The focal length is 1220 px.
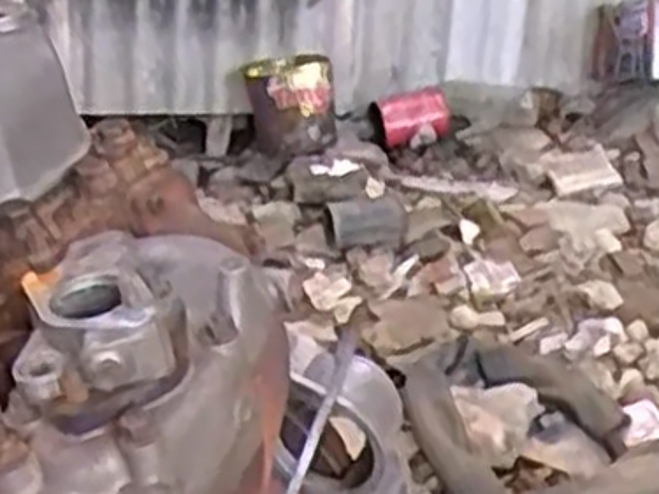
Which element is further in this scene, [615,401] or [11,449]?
[615,401]

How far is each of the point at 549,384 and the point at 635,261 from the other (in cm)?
42.9

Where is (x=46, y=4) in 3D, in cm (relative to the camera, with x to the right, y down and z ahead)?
(-49.4, -42.4, 214.0)

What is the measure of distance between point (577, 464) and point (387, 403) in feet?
1.987

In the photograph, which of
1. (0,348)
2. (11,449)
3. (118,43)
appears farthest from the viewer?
(118,43)

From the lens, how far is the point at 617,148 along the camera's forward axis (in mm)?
2190

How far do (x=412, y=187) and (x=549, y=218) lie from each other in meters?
0.256

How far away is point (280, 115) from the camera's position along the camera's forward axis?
228.5 cm

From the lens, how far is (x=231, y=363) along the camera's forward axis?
58.9 cm

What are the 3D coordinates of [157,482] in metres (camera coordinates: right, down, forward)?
(-0.076, 0.105, 0.540)

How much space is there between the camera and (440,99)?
2328 mm

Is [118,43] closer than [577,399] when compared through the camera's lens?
No

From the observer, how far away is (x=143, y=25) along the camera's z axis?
2.240 metres

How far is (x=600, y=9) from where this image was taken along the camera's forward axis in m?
2.409

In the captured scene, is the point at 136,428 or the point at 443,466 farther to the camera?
the point at 443,466

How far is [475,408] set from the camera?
58.76 inches

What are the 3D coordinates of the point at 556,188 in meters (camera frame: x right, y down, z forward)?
(0.387, -0.099, 2.081)

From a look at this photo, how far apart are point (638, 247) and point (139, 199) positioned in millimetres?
1311

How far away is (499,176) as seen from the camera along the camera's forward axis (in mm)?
2140

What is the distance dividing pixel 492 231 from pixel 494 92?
0.445 meters

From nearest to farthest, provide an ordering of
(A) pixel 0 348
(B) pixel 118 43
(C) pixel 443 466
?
(A) pixel 0 348 < (C) pixel 443 466 < (B) pixel 118 43

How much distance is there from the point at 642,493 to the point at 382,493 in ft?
1.537

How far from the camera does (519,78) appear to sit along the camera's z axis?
249.1 centimetres
